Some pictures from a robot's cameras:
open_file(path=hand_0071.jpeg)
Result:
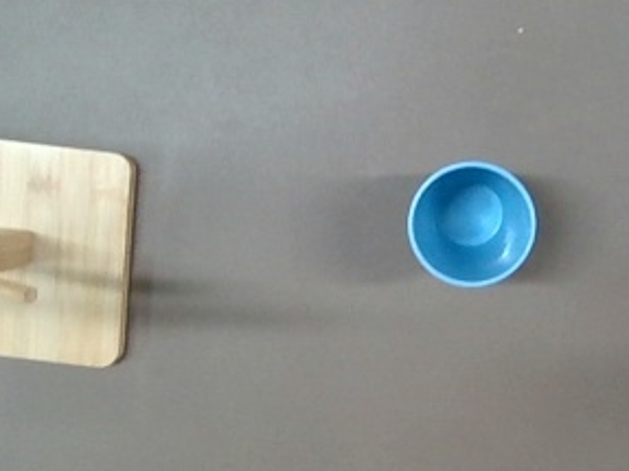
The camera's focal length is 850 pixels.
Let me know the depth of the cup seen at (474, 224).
621mm.
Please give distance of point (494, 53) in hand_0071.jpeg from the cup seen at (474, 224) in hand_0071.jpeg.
126mm.
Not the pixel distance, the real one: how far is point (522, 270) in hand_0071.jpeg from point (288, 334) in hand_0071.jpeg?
183mm.
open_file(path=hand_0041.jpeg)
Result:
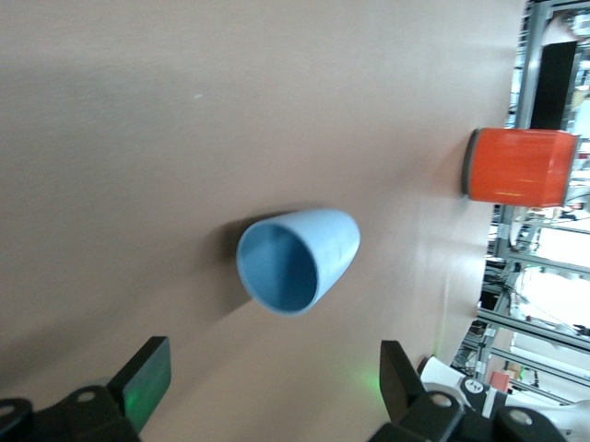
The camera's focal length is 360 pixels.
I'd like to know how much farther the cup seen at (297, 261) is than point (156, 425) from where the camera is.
74mm.
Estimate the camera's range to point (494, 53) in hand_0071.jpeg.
610mm.
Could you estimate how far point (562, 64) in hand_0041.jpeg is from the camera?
1478mm.
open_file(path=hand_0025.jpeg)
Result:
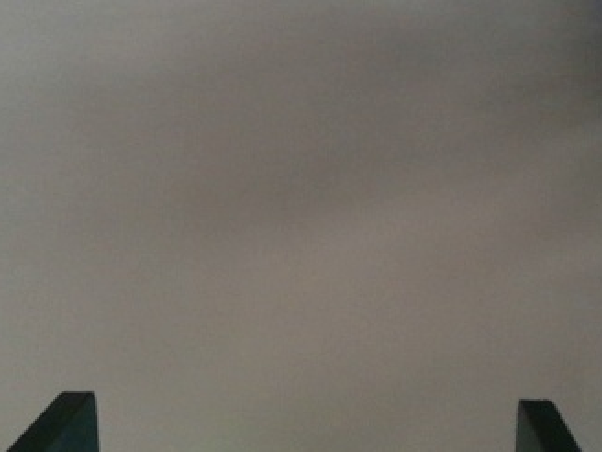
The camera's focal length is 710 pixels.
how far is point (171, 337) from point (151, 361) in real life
25mm.
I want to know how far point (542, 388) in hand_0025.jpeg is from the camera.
684mm.
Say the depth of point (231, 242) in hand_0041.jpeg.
287mm.
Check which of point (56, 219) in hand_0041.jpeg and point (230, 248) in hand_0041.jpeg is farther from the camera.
Point (230, 248) in hand_0041.jpeg.
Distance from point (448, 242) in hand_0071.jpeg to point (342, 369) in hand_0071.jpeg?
127mm.
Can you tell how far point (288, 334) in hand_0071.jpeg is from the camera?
655mm.
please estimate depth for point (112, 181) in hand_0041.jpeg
204mm.
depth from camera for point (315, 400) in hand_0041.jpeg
449mm.
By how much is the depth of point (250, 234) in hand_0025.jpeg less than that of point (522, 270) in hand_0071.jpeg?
107mm.
